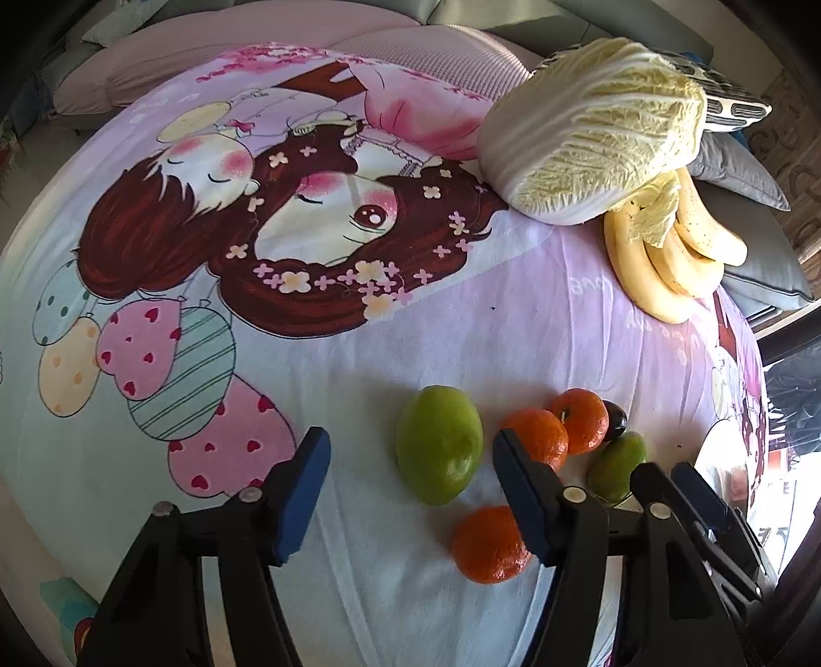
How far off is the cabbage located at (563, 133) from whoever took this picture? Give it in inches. 5.2 inches.
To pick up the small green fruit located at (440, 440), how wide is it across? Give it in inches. 1.5 inches.
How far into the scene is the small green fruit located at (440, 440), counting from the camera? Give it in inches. 4.8 inches.
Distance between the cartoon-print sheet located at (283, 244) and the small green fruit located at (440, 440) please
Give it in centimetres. 13.6 centimetres.
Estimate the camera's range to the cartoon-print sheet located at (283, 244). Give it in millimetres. 164 millimetres.
